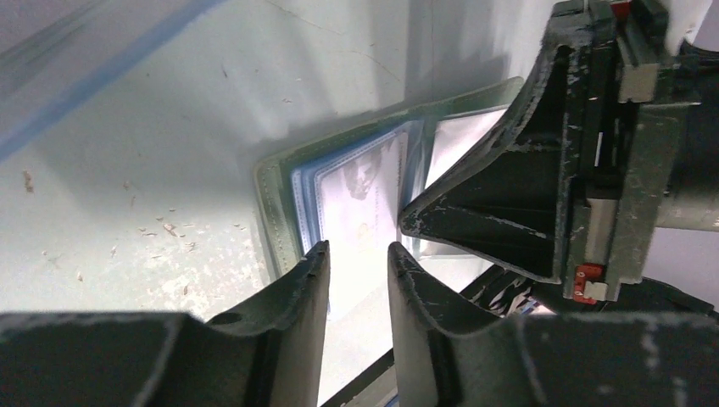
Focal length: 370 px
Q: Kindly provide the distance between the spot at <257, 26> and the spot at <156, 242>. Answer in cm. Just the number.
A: 7.8
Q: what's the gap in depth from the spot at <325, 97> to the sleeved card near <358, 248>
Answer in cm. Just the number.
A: 5.3
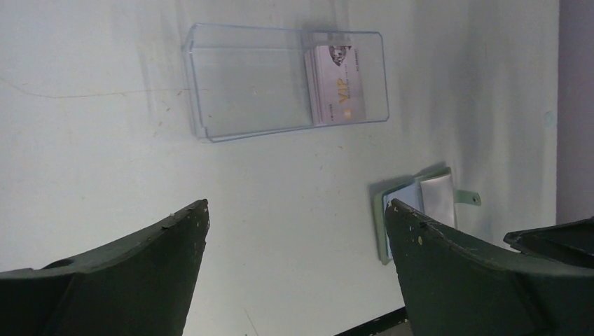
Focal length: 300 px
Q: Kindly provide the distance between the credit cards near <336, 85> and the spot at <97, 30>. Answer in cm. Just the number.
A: 23.0
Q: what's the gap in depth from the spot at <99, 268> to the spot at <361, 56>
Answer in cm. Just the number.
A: 31.6
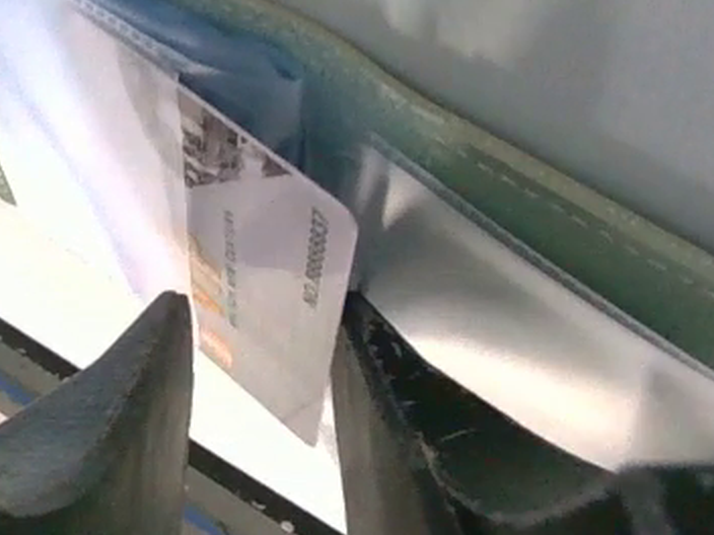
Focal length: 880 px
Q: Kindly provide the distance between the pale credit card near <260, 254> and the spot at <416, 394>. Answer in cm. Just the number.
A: 4.1
